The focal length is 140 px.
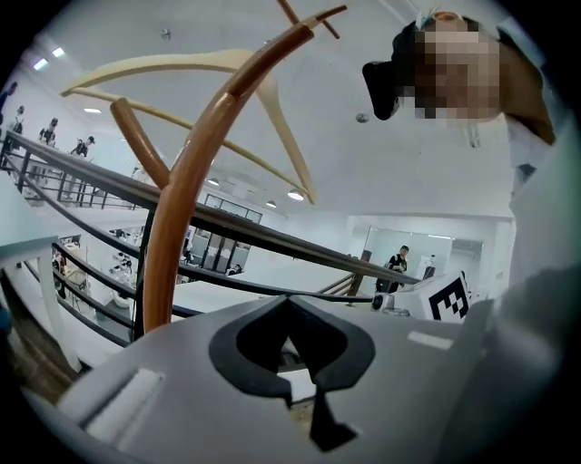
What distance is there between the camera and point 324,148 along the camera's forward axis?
3.06 metres

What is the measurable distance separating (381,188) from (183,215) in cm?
341.3

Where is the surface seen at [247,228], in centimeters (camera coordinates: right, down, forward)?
(-13.4, 0.1, 45.1)

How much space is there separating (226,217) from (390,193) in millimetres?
3121

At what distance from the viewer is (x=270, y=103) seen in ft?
0.53

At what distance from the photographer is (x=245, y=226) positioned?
45.0 centimetres

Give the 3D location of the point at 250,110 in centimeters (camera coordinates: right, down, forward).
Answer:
(-83.6, -268.8, 247.0)

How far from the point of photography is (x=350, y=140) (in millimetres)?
2529

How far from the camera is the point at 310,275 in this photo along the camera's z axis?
7.852 feet

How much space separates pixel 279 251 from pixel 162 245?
0.43 m

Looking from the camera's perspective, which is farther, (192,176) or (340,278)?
(340,278)

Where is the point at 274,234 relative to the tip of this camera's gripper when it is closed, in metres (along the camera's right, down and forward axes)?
(-0.053, -0.033, 0.382)

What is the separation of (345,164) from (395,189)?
5.010ft

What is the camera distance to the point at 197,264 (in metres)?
6.12

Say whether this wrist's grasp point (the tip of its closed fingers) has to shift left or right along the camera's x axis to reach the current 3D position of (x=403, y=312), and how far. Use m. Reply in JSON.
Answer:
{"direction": "right", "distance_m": 0.106}

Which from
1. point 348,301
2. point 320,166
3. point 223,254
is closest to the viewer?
point 348,301

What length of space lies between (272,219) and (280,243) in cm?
536.2

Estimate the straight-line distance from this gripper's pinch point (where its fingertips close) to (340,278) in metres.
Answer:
2.80

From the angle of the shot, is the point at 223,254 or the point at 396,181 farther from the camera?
the point at 223,254

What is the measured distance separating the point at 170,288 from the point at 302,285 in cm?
240.7

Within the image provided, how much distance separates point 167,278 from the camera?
103 mm

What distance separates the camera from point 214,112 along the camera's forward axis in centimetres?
9.6

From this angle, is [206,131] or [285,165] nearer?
[206,131]

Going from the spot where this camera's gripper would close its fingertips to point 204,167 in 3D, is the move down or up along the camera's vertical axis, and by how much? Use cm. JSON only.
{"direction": "up", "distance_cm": 11.1}

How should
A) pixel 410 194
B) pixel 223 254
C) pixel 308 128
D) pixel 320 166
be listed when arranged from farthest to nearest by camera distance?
pixel 223 254
pixel 320 166
pixel 308 128
pixel 410 194

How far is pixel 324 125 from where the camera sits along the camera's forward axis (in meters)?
2.43

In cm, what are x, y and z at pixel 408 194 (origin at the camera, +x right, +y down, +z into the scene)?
(227.9, -64.7, 205.3)
